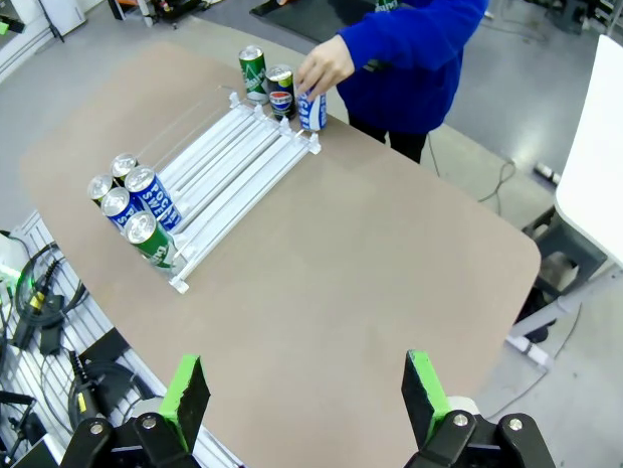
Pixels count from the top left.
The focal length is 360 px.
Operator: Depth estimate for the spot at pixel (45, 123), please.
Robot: 2.17 metres
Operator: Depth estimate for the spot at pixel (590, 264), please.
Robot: 1.12 metres
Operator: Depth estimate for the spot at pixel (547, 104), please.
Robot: 2.05 metres
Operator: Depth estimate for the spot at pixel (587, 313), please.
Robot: 1.40 metres
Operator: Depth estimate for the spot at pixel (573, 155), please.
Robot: 0.71 metres
